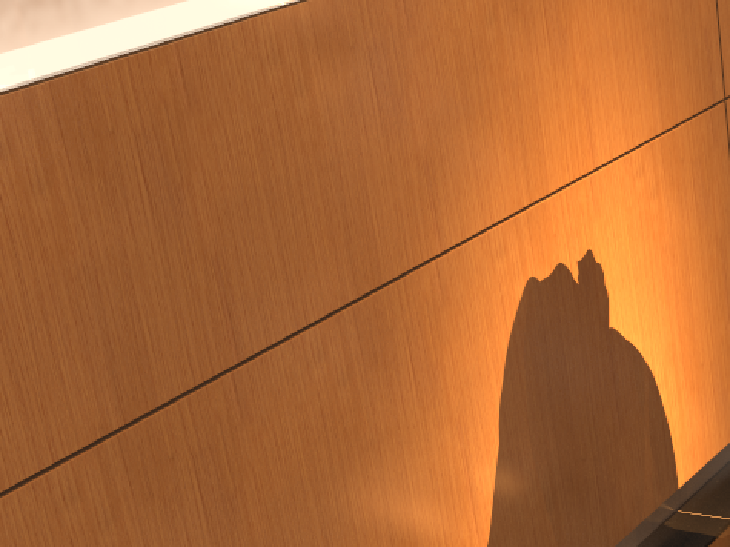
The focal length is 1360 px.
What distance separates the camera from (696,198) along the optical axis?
3.10 meters

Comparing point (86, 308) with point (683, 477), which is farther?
point (683, 477)

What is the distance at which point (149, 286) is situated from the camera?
6.48 ft

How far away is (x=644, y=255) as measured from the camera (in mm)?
2965

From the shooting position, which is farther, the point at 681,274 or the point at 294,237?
the point at 681,274

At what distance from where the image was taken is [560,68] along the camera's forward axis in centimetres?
266

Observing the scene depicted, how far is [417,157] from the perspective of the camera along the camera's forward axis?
7.79 ft

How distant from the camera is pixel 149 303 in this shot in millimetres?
1981

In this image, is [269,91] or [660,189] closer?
[269,91]

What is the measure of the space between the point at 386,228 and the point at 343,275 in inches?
5.0

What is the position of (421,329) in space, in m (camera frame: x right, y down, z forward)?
(0.10, 0.10, 2.44)

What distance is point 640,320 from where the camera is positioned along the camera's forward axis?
9.78ft

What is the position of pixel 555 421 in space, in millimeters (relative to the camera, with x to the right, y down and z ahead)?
(385, 298, 2784)

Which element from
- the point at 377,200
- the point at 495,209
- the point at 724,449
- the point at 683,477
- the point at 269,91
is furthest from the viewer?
the point at 724,449

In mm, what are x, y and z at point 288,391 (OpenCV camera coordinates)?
(-123, 188, 2212)

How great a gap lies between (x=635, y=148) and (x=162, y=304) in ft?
4.25

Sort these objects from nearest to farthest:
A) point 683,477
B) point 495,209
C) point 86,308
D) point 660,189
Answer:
point 86,308 → point 495,209 → point 660,189 → point 683,477

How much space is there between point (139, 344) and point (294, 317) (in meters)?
0.31

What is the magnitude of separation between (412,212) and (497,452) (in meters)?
0.55

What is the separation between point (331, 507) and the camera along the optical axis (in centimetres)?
232

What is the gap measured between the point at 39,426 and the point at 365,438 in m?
0.67

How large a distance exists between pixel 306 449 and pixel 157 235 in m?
0.49

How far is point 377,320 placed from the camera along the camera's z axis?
2349mm
